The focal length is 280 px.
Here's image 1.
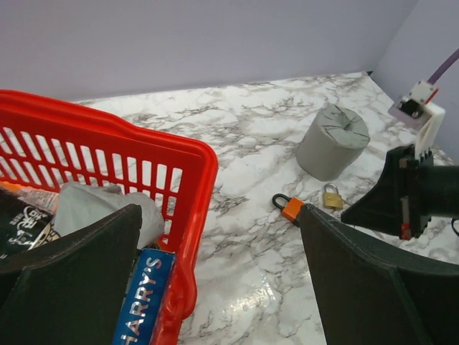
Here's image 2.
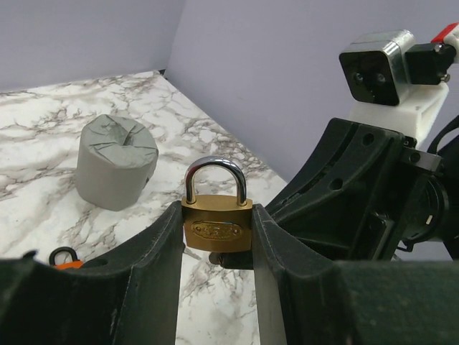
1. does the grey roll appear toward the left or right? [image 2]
Left
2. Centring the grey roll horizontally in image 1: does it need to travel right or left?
Left
